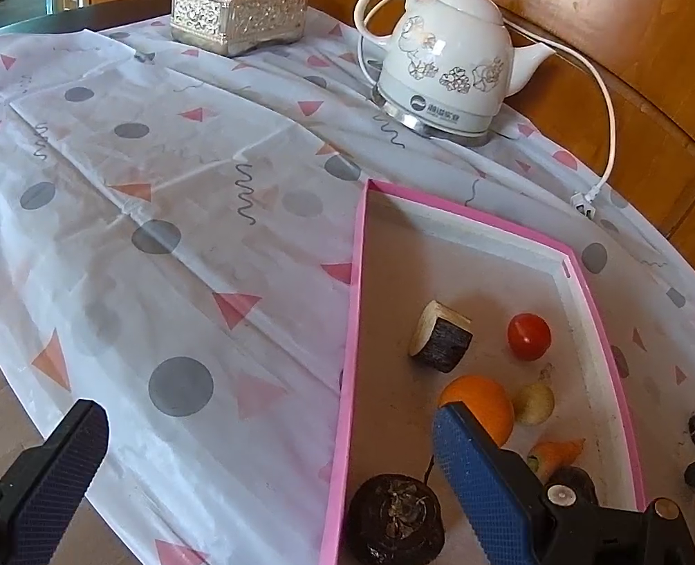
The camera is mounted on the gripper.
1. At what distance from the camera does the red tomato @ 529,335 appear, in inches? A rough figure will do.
Around 10 inches.
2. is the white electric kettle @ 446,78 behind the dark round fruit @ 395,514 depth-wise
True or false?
True.
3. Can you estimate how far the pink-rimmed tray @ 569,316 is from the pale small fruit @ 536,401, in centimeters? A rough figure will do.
Around 12 centimeters.
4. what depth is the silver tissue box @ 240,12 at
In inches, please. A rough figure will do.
17 inches or so.
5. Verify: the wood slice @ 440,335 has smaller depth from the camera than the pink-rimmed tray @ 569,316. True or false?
True.
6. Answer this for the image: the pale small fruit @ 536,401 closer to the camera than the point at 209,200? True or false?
True.
